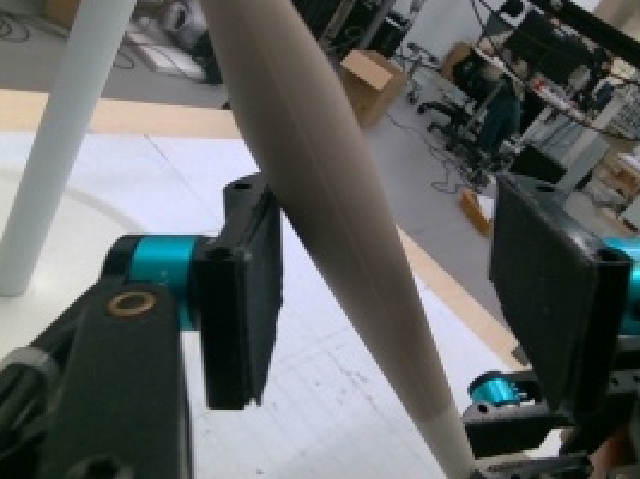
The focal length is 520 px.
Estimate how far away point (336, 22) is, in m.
3.698
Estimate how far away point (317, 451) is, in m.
0.308
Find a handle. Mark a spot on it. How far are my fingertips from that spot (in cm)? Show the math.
Where the fingertips would meet: pixel (382, 225), depth ≈ 11.4 cm
Handle: pixel (310, 156), depth ≈ 8.4 cm
Forward = object depth − fingertip depth = 8.4 − 11.4 = -3.0 cm
Right of the fingertips ≈ -1.4 cm
Down from the fingertips ≈ -1.3 cm
Total distance = √(forward² + right² + down²) = √((-3.0)² + (-1.4)² + (-1.3)²) = 3.6 cm
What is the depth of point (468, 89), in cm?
400.9
